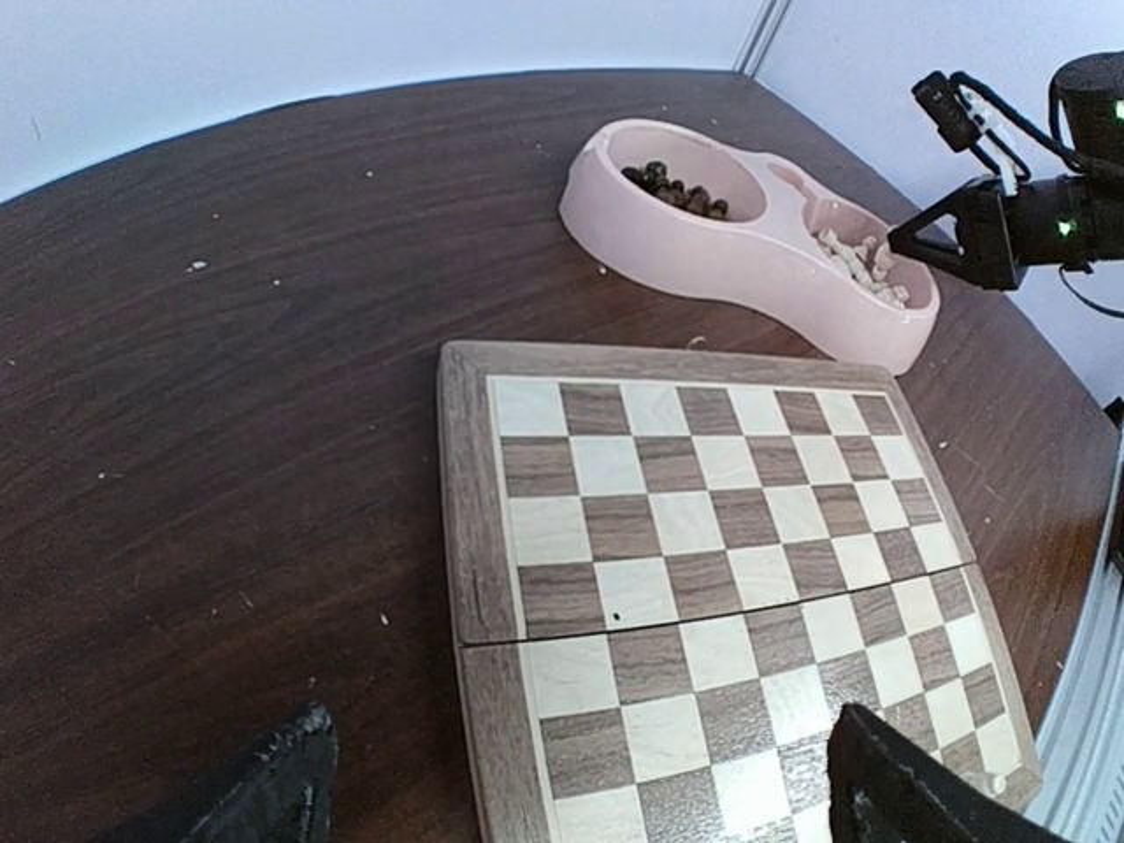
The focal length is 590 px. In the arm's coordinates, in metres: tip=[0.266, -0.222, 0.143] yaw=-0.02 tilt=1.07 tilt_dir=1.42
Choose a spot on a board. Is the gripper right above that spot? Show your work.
Board: pixel (712, 548)
Where the gripper would land: (505, 776)
Error right in the picture ~ 0.082 m
Error up in the picture ~ 0.097 m
Picture right, in the arm's axes = (cos(yaw), sin(yaw)) = (cos(-0.02), sin(-0.02)) = (1.000, -0.020)
Picture up, in the arm's axes = (-sin(yaw), cos(yaw)) = (0.020, 1.000)
Move = error right * picture right + error up * picture up = 0.082 * (1.000, -0.020) + 0.097 * (0.020, 1.000) = (0.084, 0.095) m
New position = tip + move = (0.266, -0.222) + (0.084, 0.095) = (0.350, -0.127) m
Length of the move = sqrt(0.084**2 + 0.095**2) = 0.127 m
Lined up (within 0.02 m)? 0.127 >= 0.02, so no
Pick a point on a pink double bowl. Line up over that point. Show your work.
Pink double bowl: pixel (756, 259)
Where the gripper would land: (505, 776)
Error right in the picture ~ 0.135 m
Error up in the picture ~ 0.298 m
Picture right, in the arm's axes = (cos(yaw), sin(yaw)) = (cos(-0.02), sin(-0.02)) = (1.000, -0.020)
Picture up, in the arm's axes = (-sin(yaw), cos(yaw)) = (0.020, 1.000)
Move = error right * picture right + error up * picture up = 0.135 * (1.000, -0.020) + 0.298 * (0.020, 1.000) = (0.141, 0.295) m
New position = tip + move = (0.266, -0.222) + (0.141, 0.295) = (0.407, 0.073) m
Length of the move = sqrt(0.141**2 + 0.295**2) = 0.327 m
Lined up to begin with (within 0.02 m)? 0.327 >= 0.02, so no
